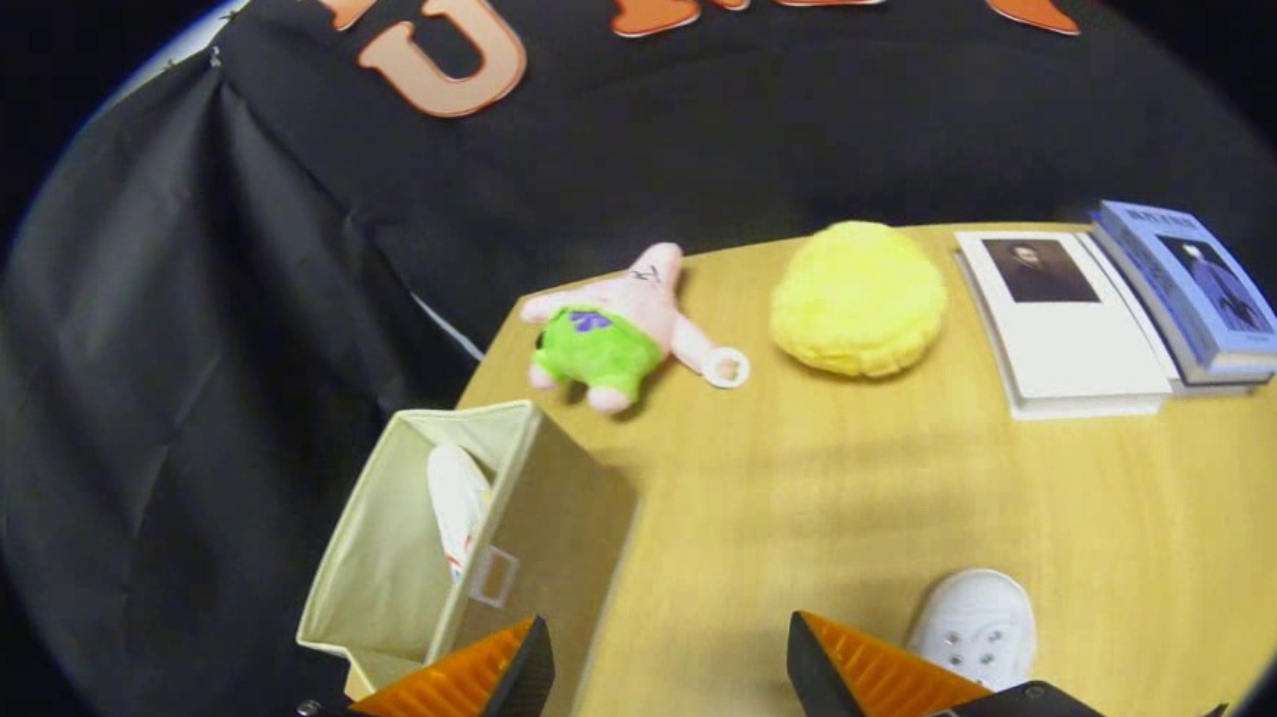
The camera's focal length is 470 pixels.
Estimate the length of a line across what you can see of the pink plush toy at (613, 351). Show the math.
Actual size ≈ 19.6 cm
Edges: (533, 386), (687, 319)
Apparent size = √((687 - 533)² + (386 - 319)²) = 168 px
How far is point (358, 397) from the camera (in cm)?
84.7
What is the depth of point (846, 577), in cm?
32.9
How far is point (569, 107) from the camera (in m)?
0.534
